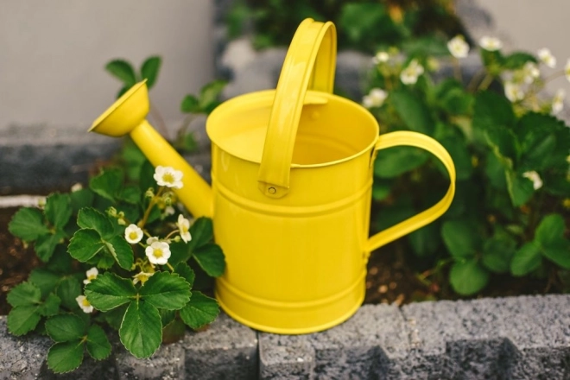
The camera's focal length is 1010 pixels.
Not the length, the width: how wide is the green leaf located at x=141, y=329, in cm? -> approx. 3.3 cm
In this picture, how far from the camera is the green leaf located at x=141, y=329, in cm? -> approx. 78.4 cm
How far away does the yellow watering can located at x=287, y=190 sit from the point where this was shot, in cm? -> approx. 79.6 cm
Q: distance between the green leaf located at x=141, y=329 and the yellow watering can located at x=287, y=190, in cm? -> approx. 15.6 cm
